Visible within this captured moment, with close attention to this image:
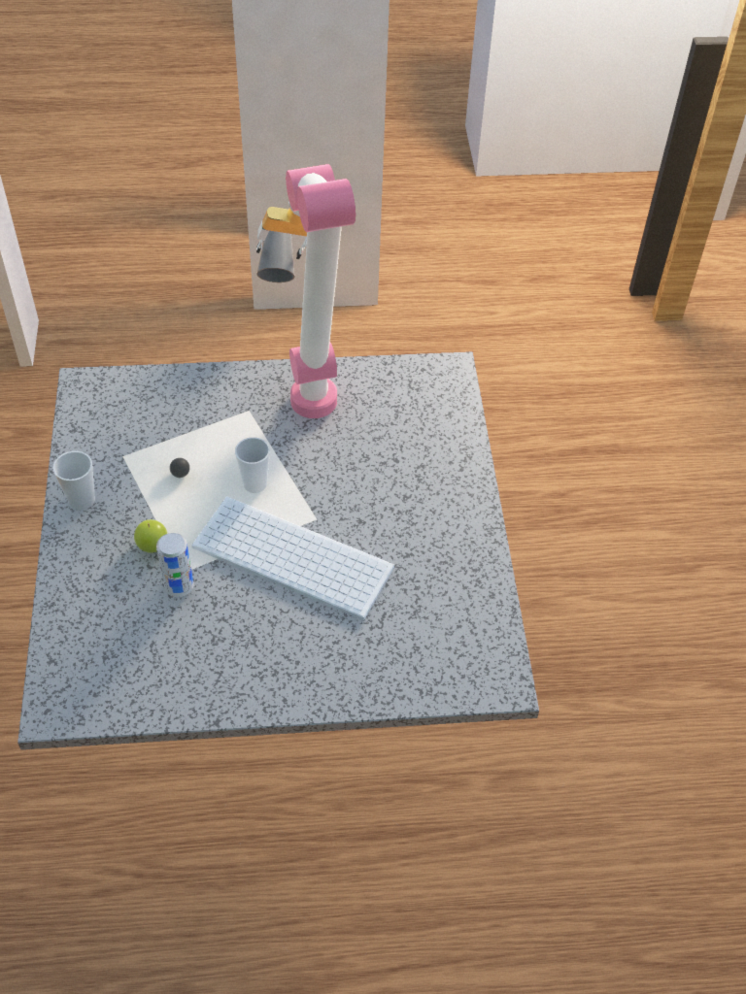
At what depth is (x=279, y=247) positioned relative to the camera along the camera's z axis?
8.259ft

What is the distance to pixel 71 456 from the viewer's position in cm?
226.1

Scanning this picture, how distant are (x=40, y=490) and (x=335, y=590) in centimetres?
146.4

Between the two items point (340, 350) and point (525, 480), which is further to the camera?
point (340, 350)

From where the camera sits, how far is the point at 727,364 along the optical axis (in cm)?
372.8

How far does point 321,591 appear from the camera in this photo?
7.144ft

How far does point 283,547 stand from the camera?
2.236 metres

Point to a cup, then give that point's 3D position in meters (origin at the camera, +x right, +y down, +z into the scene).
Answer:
(277, 258), at (-0.200, -0.499, 2.507)

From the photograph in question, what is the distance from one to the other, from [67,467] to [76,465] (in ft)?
0.055

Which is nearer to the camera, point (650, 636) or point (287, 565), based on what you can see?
point (287, 565)

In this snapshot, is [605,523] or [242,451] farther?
[605,523]

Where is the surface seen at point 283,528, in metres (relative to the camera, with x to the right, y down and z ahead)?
(-0.170, 0.060, 2.264)

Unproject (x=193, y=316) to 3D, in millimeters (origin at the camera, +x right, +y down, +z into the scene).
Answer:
(-568, -571, 3800)

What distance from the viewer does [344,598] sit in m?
2.170

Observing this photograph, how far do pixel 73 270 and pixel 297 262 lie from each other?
0.785 metres

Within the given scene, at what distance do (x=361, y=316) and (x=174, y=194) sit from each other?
2.914 feet

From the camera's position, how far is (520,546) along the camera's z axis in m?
3.275

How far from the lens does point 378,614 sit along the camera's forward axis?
7.120ft
